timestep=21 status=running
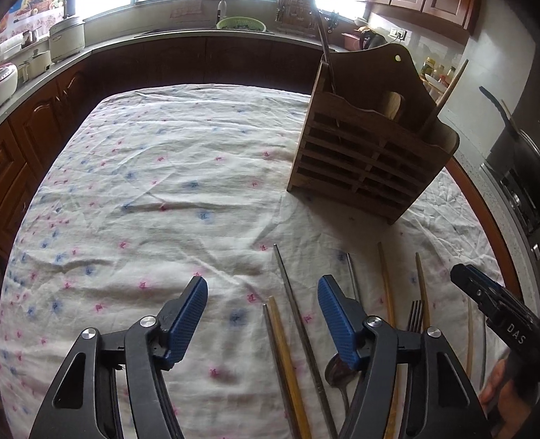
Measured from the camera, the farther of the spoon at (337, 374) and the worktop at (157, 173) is the worktop.
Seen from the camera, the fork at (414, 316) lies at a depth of seventeen centimetres.
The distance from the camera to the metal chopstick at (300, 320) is sixteen centimetres.
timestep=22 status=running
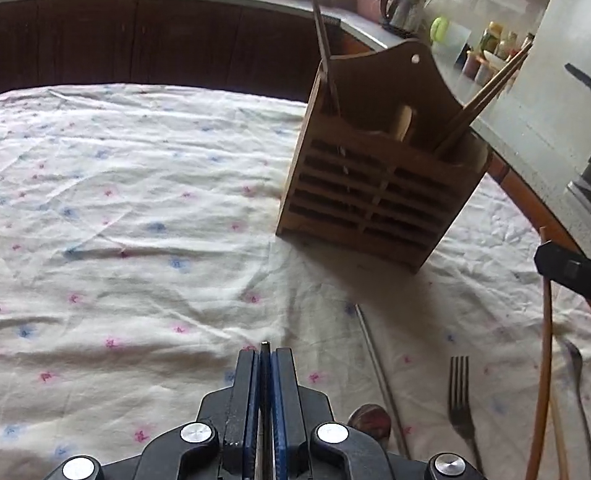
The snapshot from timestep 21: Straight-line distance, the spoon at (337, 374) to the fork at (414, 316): ten centimetres.
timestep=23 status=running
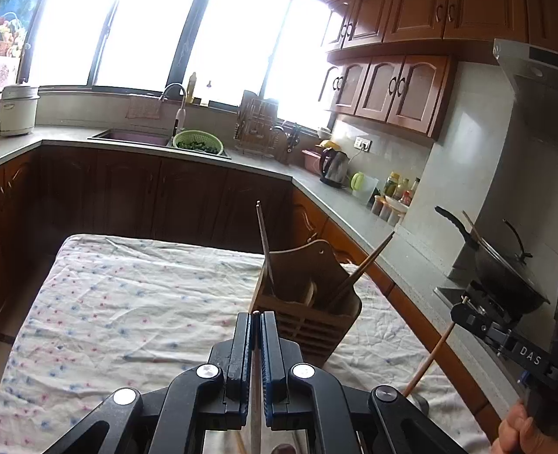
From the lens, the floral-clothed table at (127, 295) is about thirty-nine centimetres away.
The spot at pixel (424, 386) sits forty centimetres from the camera.
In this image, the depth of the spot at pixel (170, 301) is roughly forty-two centimetres.
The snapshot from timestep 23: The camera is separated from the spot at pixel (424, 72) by one hundred centimetres.
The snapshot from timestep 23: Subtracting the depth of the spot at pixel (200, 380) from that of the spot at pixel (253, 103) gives one hundred sixty centimetres.
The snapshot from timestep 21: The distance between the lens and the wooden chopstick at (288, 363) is fourteen centimetres.
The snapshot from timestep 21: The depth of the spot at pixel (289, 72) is one hundred six centimetres.
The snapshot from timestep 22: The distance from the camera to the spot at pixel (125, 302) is twenty-four centimetres.
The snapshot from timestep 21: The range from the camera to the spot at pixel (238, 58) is ninety-six centimetres.
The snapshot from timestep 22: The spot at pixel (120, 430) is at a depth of seventeen centimetres.
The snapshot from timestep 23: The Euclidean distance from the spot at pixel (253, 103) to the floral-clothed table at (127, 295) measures one hundred fifty-eight centimetres.
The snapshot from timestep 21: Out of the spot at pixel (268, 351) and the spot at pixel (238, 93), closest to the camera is the spot at pixel (268, 351).
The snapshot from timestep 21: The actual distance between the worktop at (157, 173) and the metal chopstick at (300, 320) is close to twenty-one centimetres.
